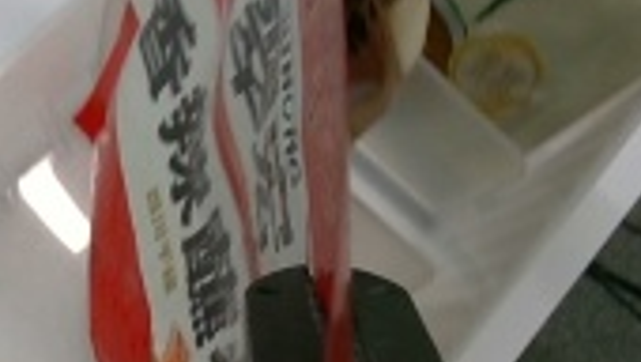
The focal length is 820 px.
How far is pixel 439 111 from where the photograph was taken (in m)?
0.281

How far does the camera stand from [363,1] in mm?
167

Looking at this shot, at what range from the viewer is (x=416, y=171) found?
30.7cm

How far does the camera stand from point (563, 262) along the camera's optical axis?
31.9cm

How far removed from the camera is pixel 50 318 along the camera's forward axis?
0.263 meters

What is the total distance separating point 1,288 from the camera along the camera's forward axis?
0.858 feet

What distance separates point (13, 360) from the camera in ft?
0.838

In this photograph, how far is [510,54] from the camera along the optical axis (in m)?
0.263

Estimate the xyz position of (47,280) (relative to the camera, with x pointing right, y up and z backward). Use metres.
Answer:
(-0.092, -0.033, -0.266)

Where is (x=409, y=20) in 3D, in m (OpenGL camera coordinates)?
(0.016, 0.030, -0.164)

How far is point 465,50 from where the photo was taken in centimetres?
26.9
